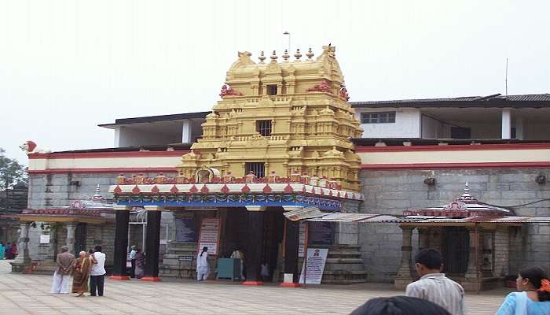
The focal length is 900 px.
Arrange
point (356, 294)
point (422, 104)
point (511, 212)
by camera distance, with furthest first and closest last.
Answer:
1. point (422, 104)
2. point (511, 212)
3. point (356, 294)

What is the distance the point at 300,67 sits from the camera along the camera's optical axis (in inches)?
1267

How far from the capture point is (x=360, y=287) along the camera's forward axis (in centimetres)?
2769

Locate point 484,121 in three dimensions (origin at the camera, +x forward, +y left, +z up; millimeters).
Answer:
(37750, -8757, 1495)

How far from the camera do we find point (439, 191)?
30.1 metres

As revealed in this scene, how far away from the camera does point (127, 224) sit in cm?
3009

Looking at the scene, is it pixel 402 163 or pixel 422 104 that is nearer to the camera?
pixel 402 163

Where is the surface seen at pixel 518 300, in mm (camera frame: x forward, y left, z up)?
(7672, -2067, -1212)

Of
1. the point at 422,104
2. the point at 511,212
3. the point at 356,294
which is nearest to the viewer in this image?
the point at 356,294

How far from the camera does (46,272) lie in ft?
108

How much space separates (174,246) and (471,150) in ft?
36.3

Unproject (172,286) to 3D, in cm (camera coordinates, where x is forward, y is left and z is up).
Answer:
(2630, 299, -374)

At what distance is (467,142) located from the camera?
3122 centimetres

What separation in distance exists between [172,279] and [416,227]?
8.67 meters

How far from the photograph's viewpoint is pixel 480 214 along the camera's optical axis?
83.9 feet

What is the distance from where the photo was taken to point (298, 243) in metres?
28.0

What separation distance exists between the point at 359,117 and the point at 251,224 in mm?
12770

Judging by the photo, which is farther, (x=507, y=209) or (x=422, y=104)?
(x=422, y=104)

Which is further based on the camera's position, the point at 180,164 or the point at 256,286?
the point at 180,164

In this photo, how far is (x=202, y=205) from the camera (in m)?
29.0

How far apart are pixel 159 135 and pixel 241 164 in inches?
545

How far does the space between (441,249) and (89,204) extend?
1321 cm

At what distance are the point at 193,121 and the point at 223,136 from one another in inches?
317
